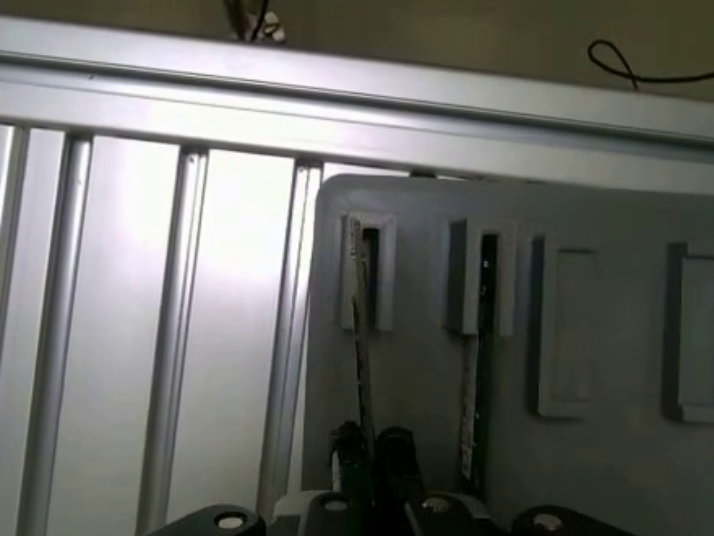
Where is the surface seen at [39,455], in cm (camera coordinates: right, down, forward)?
(-10.7, 6.3, 20.9)

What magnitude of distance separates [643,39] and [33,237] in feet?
3.92

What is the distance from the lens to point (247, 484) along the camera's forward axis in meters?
0.21

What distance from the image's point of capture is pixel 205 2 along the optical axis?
109.8 cm

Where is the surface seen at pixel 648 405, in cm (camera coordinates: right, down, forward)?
(9.6, 4.5, 21.7)

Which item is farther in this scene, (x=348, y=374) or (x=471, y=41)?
(x=471, y=41)

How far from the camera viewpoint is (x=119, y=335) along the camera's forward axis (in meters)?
0.21

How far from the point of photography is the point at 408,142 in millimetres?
221

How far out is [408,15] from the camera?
110.7 cm

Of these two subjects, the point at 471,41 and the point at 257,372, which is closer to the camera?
the point at 257,372

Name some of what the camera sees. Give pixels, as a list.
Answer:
- gray rack (610,515)
- ram (362,353)

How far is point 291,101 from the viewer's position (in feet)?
0.72

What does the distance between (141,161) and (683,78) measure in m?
1.19

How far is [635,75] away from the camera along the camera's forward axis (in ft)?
3.76

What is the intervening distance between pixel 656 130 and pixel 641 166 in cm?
1.4

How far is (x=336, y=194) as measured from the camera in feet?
0.69

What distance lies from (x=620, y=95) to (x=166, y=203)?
0.16 meters

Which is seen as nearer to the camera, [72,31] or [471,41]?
[72,31]
